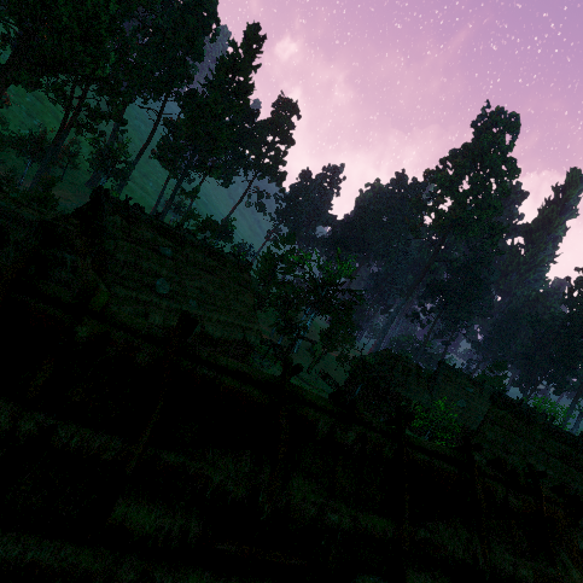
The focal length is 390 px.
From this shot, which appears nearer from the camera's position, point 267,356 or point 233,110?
point 267,356

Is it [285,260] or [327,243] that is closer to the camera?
[285,260]

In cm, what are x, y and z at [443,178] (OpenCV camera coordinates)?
(2836, -2097, 7133)

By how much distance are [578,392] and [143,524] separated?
275 ft

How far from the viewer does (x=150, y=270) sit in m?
21.2

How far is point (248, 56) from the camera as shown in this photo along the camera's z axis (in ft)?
193

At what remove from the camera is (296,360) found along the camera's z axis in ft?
148

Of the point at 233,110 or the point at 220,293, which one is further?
the point at 233,110

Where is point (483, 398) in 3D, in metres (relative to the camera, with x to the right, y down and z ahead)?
(21.42, 12.03, 41.47)

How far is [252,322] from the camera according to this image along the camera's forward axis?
1084 inches

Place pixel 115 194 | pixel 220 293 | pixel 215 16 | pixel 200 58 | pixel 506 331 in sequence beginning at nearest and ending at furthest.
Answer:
pixel 220 293
pixel 115 194
pixel 200 58
pixel 215 16
pixel 506 331

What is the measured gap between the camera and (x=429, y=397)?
39147mm

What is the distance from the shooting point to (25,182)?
161 feet

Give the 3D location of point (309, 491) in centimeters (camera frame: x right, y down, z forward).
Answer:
(25, 277, 520)

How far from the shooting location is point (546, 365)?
74416mm

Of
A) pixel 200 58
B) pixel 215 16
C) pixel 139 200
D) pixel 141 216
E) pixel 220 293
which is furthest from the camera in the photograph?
pixel 139 200

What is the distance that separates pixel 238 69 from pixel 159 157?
673 inches

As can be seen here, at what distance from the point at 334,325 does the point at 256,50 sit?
42.2 m

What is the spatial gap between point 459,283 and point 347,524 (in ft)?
249

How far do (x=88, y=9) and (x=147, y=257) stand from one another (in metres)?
30.3

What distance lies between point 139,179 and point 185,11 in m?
33.0

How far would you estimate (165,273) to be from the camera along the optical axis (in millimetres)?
21954

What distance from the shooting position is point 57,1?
32447 millimetres
